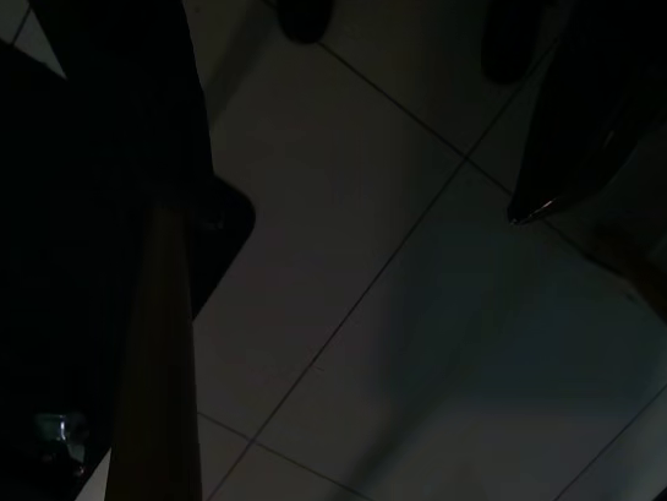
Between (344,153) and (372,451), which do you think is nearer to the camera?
(344,153)

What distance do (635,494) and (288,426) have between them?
690 millimetres

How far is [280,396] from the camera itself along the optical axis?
0.821m

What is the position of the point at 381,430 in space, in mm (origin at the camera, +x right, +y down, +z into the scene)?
(85, 323, 855)

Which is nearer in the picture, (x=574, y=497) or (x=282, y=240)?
(x=282, y=240)

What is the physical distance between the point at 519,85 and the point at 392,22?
0.195m

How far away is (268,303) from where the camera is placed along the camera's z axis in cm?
76.4

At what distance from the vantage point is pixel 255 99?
0.658m

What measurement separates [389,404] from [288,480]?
0.789 feet

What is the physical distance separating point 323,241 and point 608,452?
2.226ft

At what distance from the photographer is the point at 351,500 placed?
0.891 meters

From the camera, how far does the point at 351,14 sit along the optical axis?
0.634 m

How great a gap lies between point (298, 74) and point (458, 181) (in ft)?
0.894

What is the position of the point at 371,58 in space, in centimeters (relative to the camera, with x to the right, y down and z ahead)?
(5.0, -25.3, 65.2)

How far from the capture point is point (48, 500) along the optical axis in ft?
2.717

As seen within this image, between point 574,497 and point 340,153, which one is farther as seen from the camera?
point 574,497

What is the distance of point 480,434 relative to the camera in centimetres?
87.0

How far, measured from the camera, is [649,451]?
891mm

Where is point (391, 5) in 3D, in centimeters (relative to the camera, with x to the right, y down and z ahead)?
(7.3, -31.3, 63.4)

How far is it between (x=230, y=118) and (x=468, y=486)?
77.7cm

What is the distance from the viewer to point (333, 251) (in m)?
0.741
